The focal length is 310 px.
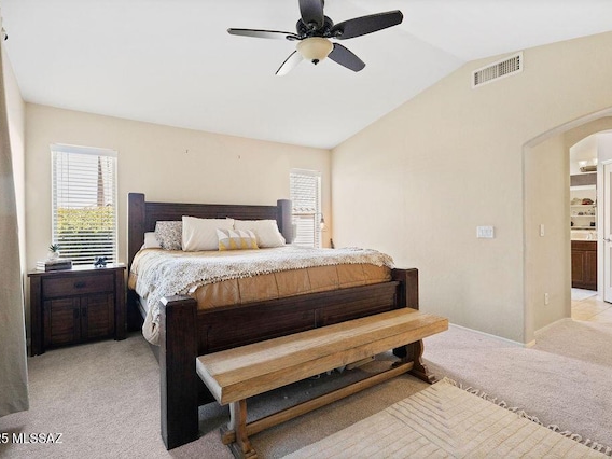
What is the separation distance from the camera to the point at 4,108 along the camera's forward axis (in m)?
1.87

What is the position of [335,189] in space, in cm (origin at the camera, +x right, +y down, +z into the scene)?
(54, -72, 551)

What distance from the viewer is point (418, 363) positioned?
2.40 metres

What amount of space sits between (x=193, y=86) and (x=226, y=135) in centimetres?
121

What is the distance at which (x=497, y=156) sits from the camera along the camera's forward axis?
10.5 ft

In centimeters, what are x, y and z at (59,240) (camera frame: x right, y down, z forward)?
(-275, 13, 350)

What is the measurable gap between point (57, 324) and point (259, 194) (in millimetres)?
2867

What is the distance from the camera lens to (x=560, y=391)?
2166 mm

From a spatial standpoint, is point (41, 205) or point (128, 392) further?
point (41, 205)

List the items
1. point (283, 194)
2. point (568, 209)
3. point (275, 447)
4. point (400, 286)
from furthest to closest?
point (283, 194), point (568, 209), point (400, 286), point (275, 447)

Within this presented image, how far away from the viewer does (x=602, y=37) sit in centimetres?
249

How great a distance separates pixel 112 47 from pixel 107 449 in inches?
116

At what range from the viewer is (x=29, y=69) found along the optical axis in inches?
111

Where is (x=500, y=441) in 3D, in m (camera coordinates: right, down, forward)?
(1.07, 1.16, 1.67)

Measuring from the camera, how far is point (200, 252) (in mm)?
3475

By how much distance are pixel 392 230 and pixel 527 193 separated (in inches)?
67.4

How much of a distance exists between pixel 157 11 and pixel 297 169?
314 centimetres

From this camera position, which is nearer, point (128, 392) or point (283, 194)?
point (128, 392)

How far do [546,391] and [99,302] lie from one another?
157 inches

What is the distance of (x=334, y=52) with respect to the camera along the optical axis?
2.38m

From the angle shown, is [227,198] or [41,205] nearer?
[41,205]

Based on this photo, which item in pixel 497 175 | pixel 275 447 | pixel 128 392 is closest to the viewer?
pixel 275 447

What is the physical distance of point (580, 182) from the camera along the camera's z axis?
6217 millimetres
